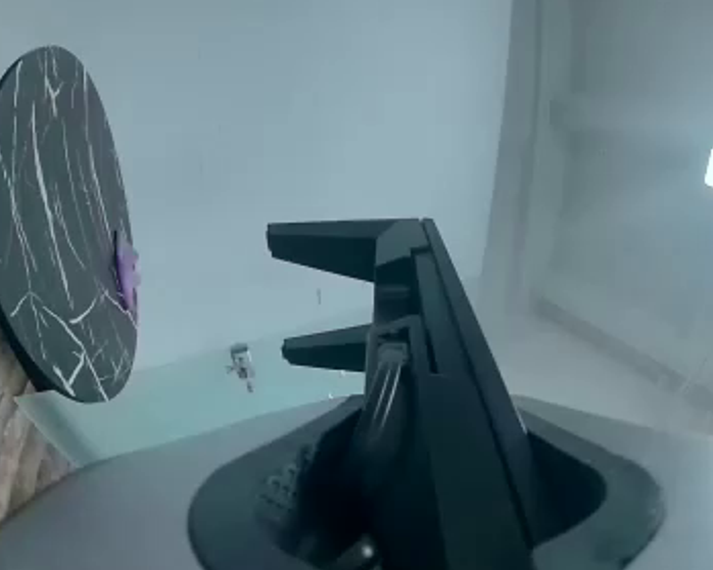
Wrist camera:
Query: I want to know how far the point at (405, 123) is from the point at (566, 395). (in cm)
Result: About 226.9 cm apart.
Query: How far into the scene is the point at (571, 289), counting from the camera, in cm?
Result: Somewhere near 230.1 cm.
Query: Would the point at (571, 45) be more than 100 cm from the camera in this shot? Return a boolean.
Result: true
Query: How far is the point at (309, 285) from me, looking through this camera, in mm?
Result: The depth is 1467 mm.
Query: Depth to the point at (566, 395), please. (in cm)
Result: It's roughly 199.8 cm from the lens.
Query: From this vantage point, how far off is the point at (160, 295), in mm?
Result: About 1191 mm from the camera.
